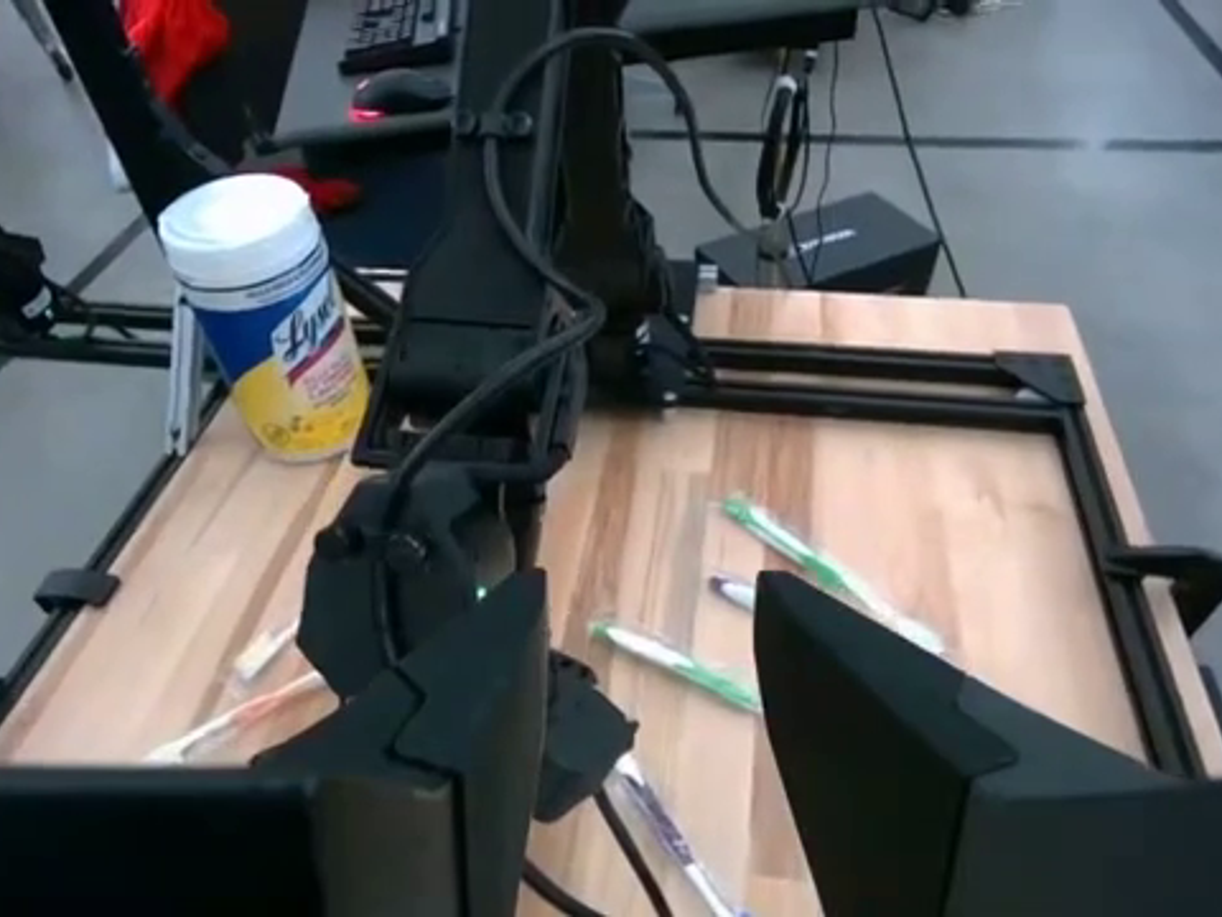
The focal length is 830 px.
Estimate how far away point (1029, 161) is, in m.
2.63
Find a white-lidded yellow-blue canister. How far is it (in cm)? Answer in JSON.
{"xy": [243, 238], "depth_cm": 56.7}
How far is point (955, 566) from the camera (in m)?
0.59
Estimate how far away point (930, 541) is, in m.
0.60
